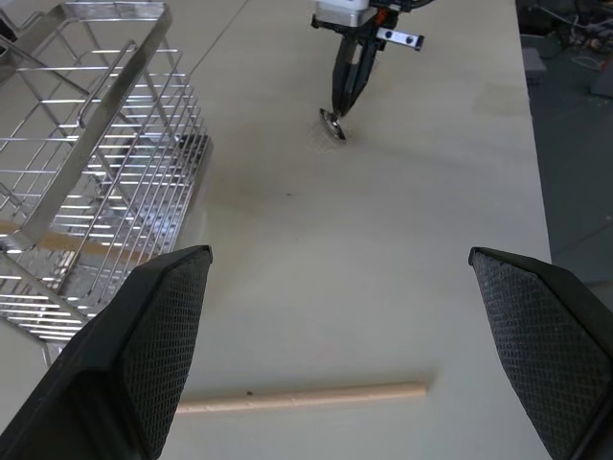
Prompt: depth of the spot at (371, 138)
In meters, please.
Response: 0.363 meters

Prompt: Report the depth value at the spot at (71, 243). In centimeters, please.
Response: 21.9 centimeters

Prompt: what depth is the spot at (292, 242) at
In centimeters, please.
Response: 29.7 centimeters

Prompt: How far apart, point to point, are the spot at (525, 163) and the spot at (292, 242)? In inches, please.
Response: 8.7 inches

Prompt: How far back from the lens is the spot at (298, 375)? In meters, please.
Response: 0.238 meters

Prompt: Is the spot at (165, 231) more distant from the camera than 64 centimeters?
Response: Nope

